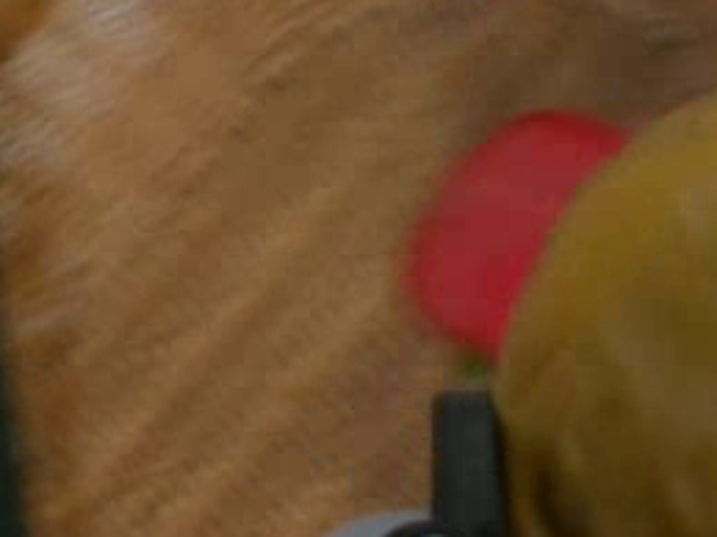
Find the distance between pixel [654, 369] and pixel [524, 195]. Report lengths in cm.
21.2 cm
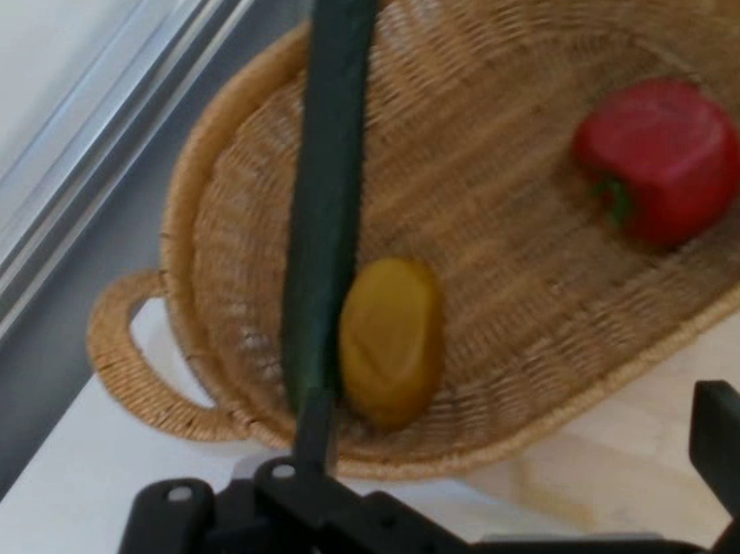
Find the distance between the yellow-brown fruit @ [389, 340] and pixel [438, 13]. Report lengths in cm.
21.5 cm
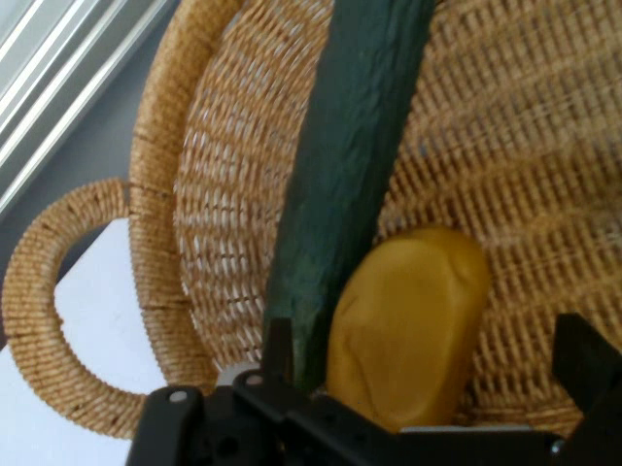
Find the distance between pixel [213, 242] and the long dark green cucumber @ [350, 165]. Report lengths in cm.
8.8 cm
